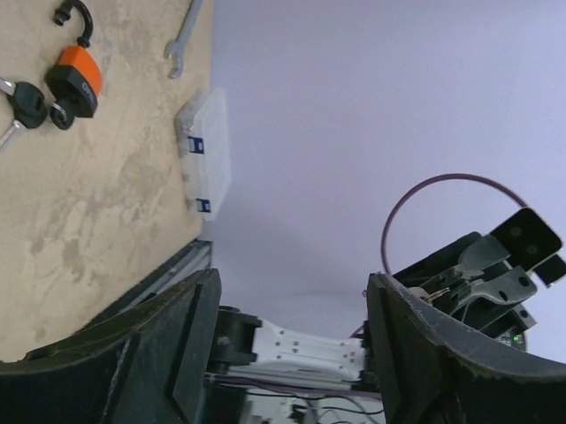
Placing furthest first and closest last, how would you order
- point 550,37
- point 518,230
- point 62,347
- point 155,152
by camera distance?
point 550,37 → point 155,152 → point 518,230 → point 62,347

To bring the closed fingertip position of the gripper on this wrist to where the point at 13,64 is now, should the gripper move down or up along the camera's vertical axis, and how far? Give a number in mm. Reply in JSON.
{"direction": "up", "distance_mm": 131}

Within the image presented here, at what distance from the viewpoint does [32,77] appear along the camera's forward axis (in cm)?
30.3

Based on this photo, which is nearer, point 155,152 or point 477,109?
point 155,152

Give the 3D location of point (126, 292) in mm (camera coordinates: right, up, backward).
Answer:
(-197, -103, -497)

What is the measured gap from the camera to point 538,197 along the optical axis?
2.388 feet

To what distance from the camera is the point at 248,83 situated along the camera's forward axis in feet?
2.510

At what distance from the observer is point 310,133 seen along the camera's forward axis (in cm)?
76.7

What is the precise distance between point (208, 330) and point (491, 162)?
757 millimetres

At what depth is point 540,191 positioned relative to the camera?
2.380 ft

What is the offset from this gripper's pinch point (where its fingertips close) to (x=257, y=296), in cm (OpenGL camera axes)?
(-5.8, -16.2, -70.2)

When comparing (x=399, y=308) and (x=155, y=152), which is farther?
(x=155, y=152)

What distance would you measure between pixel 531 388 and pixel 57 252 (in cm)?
38.8

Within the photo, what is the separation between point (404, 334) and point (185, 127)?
1.790 feet

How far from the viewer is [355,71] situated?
2.410ft

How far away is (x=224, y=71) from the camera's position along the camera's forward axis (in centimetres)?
76.7

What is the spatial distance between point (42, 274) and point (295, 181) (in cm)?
52.1

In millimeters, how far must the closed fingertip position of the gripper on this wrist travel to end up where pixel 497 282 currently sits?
171

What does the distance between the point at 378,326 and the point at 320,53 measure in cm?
70.8

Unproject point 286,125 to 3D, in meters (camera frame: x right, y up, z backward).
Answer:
(0.010, 0.174, -0.771)

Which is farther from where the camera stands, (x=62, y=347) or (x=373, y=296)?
(x=373, y=296)

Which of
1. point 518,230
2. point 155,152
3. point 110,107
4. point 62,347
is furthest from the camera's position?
point 155,152

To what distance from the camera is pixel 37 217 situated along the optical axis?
326 millimetres

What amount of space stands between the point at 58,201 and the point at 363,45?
0.602 metres

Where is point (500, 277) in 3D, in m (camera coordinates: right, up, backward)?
(0.150, -0.045, -0.248)

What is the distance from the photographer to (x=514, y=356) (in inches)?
2.61

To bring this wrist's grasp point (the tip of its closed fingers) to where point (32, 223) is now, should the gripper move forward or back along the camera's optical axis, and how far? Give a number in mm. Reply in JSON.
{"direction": "forward", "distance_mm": 173}
